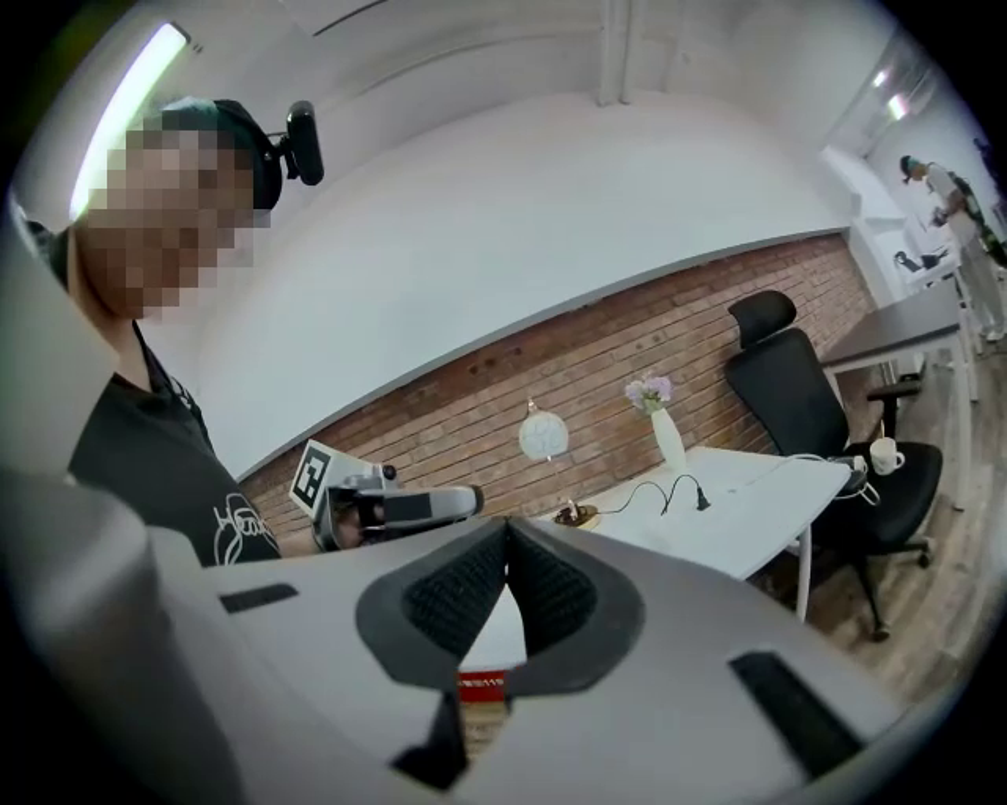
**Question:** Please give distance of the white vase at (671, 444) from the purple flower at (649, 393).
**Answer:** 18.3 centimeters

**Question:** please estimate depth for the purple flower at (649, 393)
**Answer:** 68.6 centimeters

